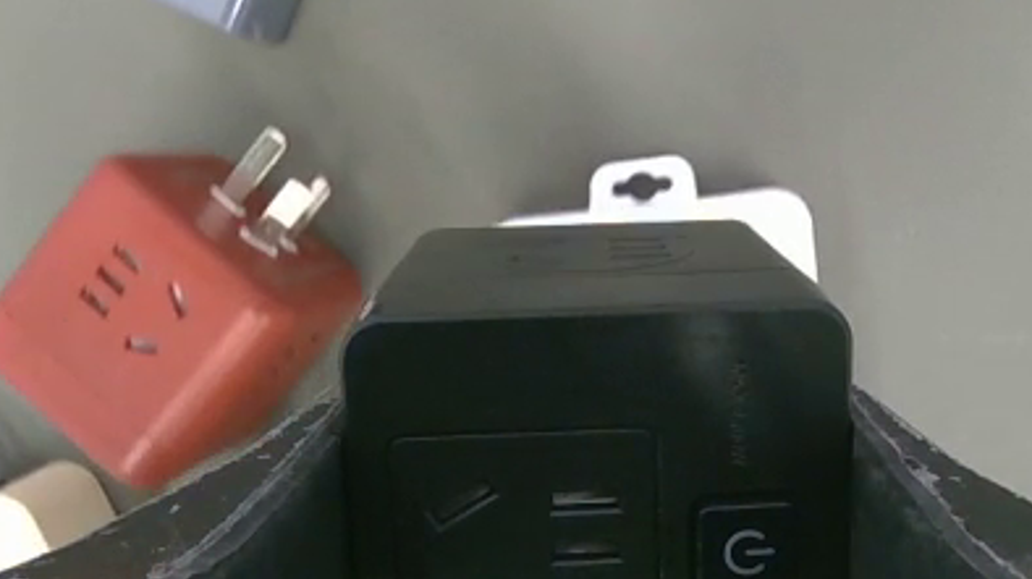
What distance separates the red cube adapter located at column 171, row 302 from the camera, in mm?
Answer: Roughly 222 mm
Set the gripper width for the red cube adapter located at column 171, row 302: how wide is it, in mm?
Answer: Roughly 62 mm
